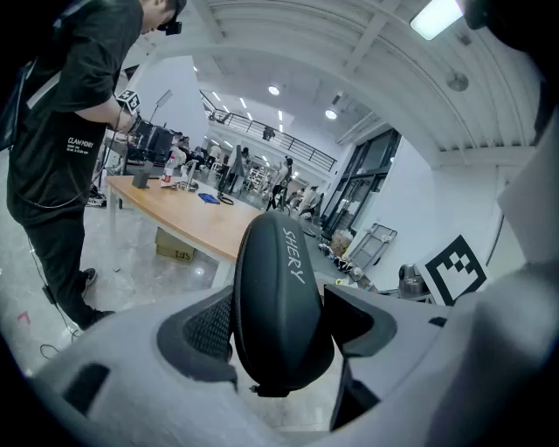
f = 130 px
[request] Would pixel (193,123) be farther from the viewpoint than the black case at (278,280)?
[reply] Yes.
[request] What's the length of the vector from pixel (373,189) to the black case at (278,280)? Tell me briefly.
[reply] The direct distance between pixel (373,189) and the black case at (278,280) works out to 4.686 m.
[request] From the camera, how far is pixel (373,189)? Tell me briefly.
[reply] The distance between the lens and pixel (373,189) is 3.573 m.
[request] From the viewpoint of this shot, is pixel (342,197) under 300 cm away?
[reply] No.
